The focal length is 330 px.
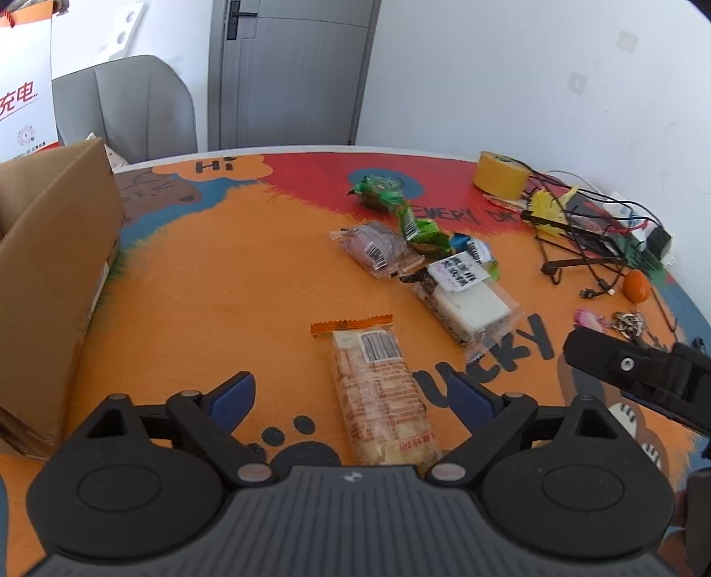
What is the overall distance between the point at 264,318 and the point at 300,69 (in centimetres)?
177.6

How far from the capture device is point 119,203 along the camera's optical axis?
206mm

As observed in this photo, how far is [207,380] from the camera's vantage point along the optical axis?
171 millimetres

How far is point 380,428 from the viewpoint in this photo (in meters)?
0.142

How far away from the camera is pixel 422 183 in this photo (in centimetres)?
41.5

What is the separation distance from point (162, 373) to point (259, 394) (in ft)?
0.200

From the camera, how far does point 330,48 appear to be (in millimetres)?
1417

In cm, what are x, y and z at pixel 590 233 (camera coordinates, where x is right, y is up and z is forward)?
(35.2, 9.4, 38.7)

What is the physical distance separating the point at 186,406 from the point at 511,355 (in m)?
0.212

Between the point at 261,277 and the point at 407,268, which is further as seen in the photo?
the point at 407,268

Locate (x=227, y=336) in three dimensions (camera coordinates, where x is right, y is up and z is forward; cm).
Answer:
(-7.7, -2.4, 19.5)

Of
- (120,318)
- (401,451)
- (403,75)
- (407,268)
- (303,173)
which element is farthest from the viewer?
(403,75)

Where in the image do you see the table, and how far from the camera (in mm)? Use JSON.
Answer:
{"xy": [221, 284], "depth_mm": 227}

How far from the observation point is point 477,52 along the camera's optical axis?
0.819 metres

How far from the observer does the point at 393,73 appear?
1328mm

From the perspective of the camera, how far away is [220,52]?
124.1 cm

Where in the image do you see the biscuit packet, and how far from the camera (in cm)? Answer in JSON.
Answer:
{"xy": [382, 394], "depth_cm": 15.5}

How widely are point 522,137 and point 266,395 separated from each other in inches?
37.45

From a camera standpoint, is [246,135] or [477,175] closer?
[477,175]
